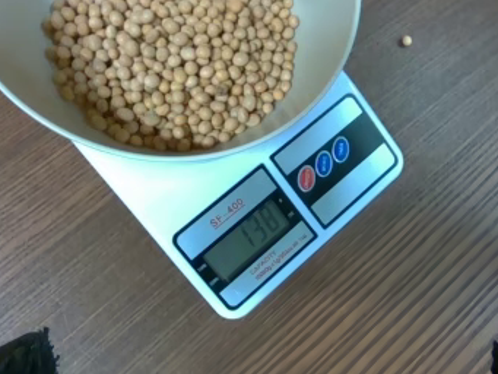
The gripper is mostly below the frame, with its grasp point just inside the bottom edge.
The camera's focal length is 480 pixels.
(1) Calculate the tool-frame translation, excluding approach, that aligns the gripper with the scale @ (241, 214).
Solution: left by 25 mm / down by 58 mm
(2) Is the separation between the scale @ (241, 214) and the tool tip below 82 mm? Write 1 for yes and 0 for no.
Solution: 0
